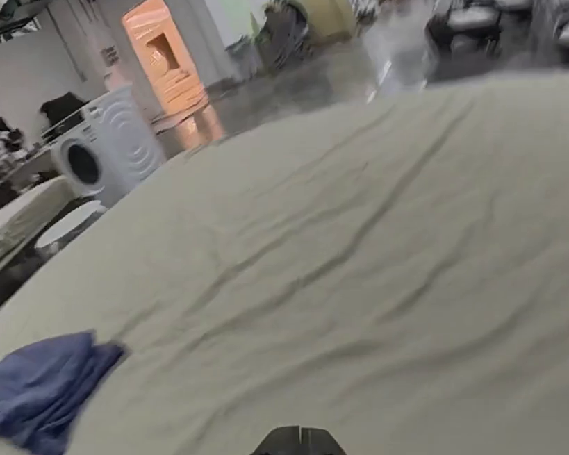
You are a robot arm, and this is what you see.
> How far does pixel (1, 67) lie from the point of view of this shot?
The z-distance from the camera to pixel (1, 67) is 577.6cm.
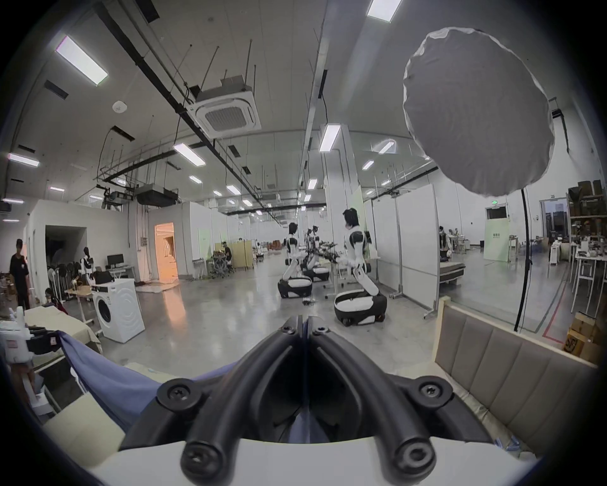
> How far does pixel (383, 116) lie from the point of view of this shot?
The z-distance from the camera to pixel (383, 116) is 479.4cm.
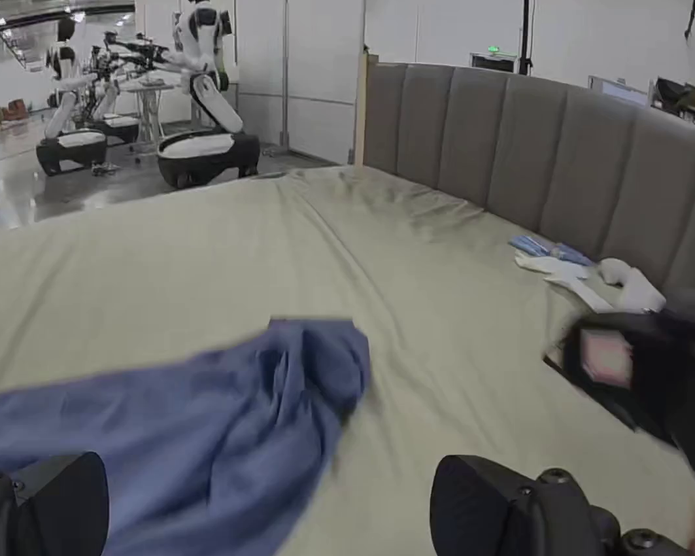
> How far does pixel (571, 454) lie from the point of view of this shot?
The z-distance from the camera to pixel (571, 454) is 30.3cm.
